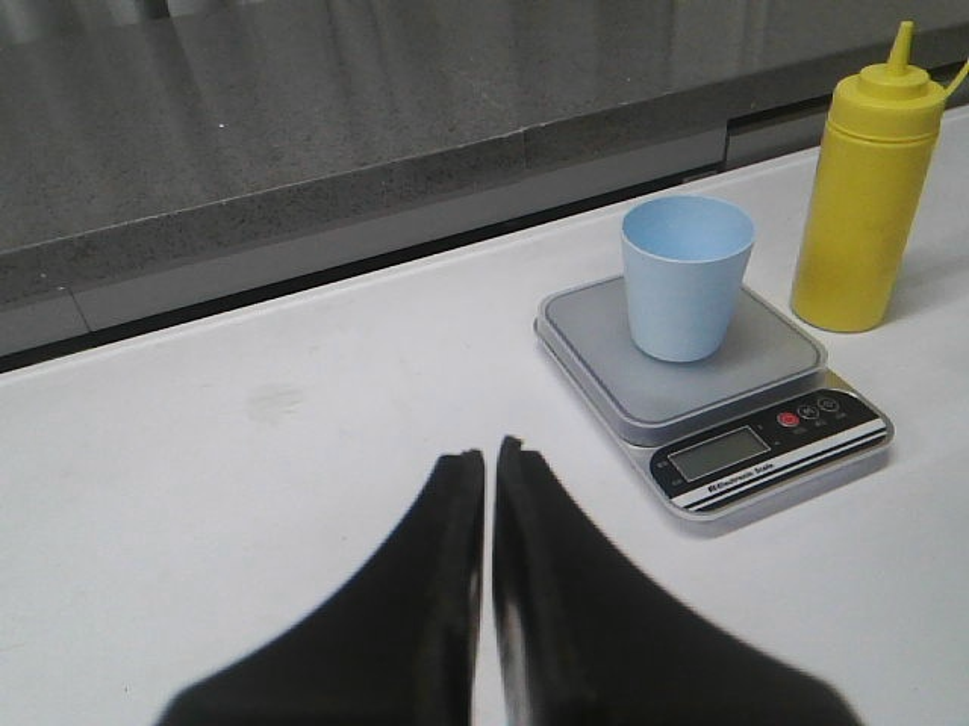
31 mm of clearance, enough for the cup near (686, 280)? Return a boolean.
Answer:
False
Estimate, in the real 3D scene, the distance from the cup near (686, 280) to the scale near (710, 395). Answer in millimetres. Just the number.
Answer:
75
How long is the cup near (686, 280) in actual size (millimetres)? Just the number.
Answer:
101
